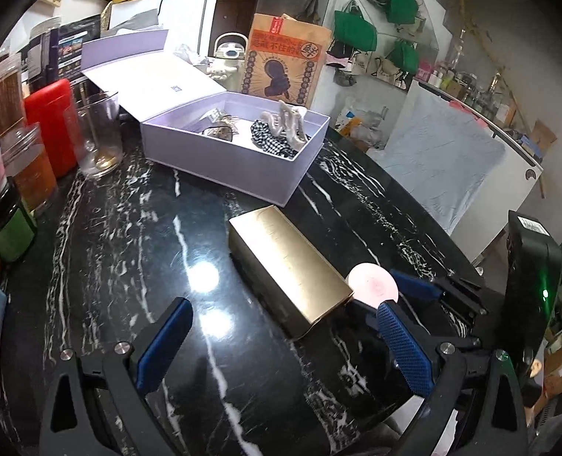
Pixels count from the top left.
From where this photo was taken, how far away is pixel column 346, row 58? 153.9 centimeters from the camera.
Can you tell how far pixel column 340, row 315 is from the camera? Its depth is about 17.3 centimeters.
Please report the distance between the lens and pixel column 113, row 327. Somewhere near 12.6 centimeters.
Checking: how far is pixel column 180, row 240 from my camera right now? Maybe 19.7 centimeters.
Guess how far pixel column 289, row 380 is from the lens. It's roughly 13.1 centimeters from the lens.
Which of these is closer to the viewer: pixel column 396, row 218 or pixel column 99, row 219? Pixel column 99, row 219 is closest.
How far apart are pixel column 99, row 219 and pixel column 396, row 218 in real space, point to point? My estimate is 37.1 centimeters.
